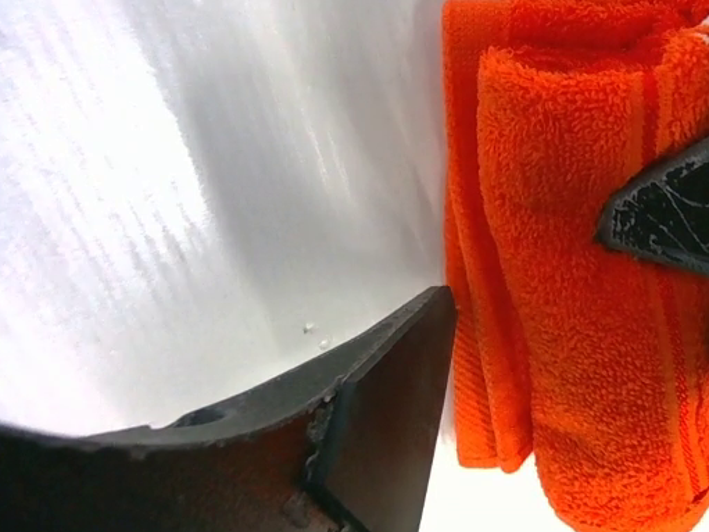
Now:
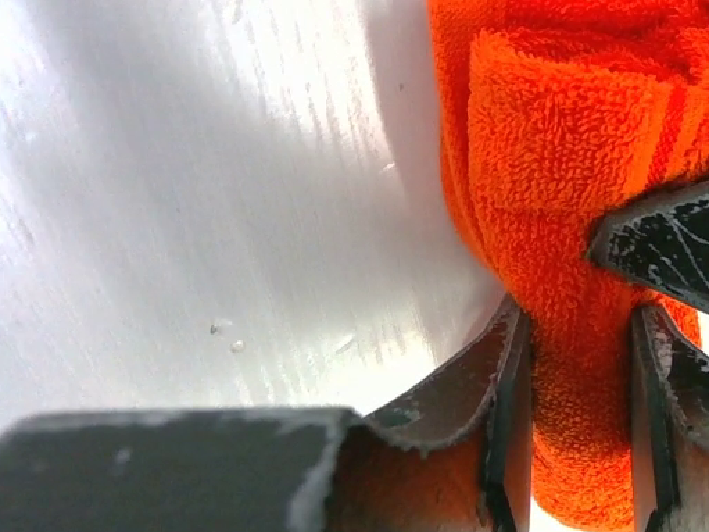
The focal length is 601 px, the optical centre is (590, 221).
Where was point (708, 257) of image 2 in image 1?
moved
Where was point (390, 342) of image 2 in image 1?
hidden
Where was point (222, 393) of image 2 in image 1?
hidden
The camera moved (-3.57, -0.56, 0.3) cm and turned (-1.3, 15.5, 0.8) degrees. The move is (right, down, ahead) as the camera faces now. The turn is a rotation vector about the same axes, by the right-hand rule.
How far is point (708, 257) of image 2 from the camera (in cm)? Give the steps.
Same point in image 1: it moved, so can't triangulate
Depth by eye ≈ 10.7 cm
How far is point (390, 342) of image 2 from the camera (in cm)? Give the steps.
Same point in image 1: hidden, so can't triangulate
Depth by eye ≈ 13.5 cm
